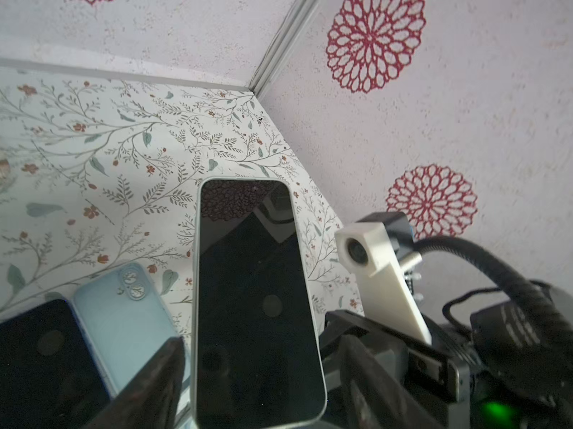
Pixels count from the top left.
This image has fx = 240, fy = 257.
From where this photo was taken, how far away is the phone at pixel (255, 304)? Measure in centimetres. No need to be exact.
Answer:
14
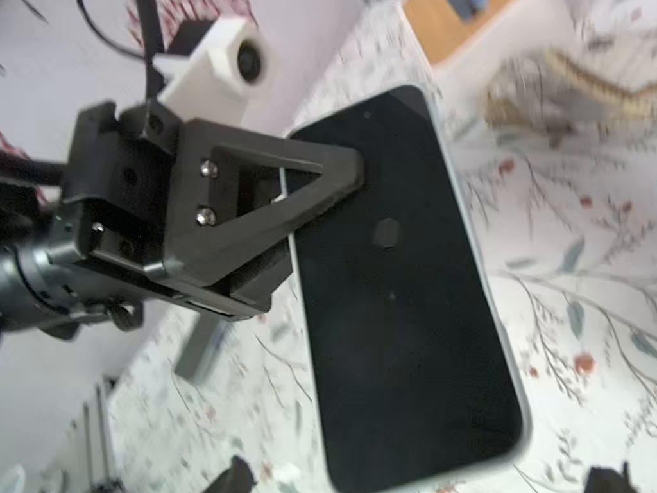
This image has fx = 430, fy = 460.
From where this photo was taken, how far away is the phone at pixel (397, 287)? Measure in centimetres. No need to be exact.
Answer:
15
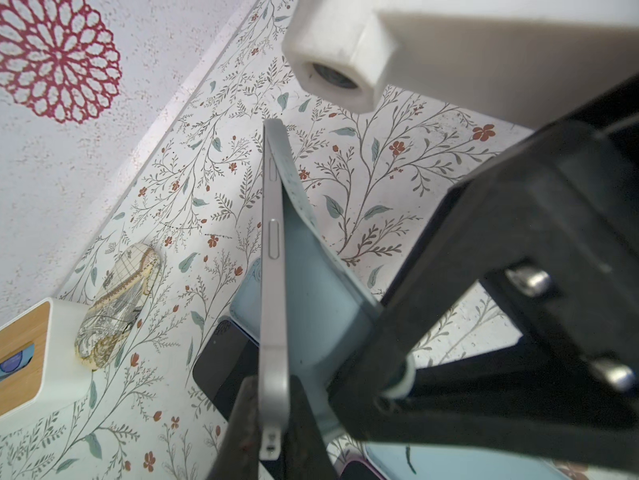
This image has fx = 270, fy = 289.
From where this photo was taken, how far away is pixel (123, 365)? Measure in centimetres. No need to be exact.
Answer:
31
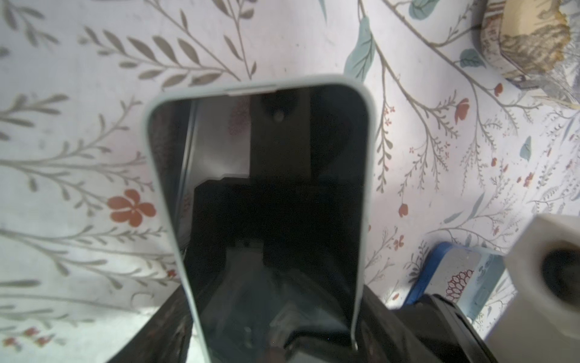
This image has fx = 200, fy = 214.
From where this photo was taken, how far away is pixel (272, 56)? Measure in centimetres. No need to be exact.
Answer:
8
